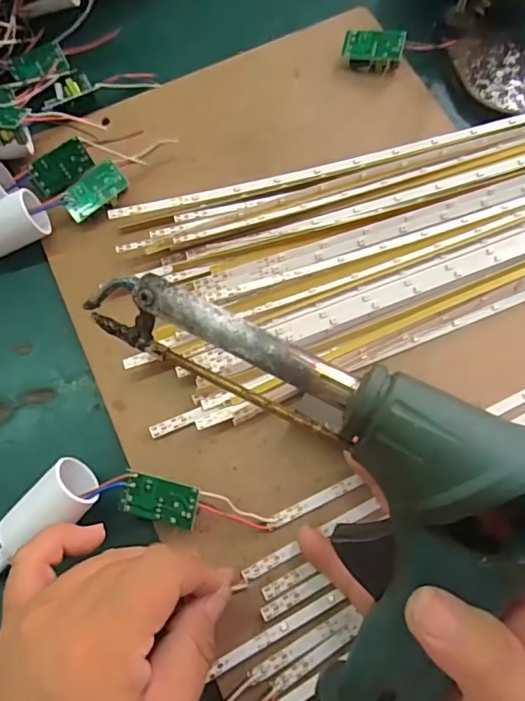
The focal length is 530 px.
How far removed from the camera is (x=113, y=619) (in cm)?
18.1

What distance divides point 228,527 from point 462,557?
12.9cm

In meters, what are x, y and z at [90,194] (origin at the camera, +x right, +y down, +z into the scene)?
(-0.101, -0.092, 0.312)

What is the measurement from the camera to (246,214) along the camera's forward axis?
30.4 centimetres

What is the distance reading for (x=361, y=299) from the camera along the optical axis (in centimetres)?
28.8

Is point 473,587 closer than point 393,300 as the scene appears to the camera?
Yes

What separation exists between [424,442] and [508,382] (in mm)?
153

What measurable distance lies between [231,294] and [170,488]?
104 mm

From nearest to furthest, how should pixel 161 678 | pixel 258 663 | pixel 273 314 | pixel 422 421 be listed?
pixel 422 421 < pixel 161 678 < pixel 258 663 < pixel 273 314

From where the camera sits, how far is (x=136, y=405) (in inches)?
11.15

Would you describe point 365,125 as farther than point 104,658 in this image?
Yes

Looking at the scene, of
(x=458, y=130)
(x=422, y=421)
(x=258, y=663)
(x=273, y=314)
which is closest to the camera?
(x=422, y=421)

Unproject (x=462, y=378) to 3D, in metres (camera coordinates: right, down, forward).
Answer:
(0.109, 0.015, 0.287)

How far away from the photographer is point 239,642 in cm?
24.8

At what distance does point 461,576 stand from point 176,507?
0.13 m

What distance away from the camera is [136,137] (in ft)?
1.05

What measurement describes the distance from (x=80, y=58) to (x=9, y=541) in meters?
0.30

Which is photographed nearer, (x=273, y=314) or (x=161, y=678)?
(x=161, y=678)

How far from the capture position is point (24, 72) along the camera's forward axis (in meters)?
0.34

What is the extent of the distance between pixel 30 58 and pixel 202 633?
13.91 inches

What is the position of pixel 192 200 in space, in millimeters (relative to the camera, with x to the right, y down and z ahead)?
(-42, -90, 317)

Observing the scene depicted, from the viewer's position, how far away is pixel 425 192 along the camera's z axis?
311 mm

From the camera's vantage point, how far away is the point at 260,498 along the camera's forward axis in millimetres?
269
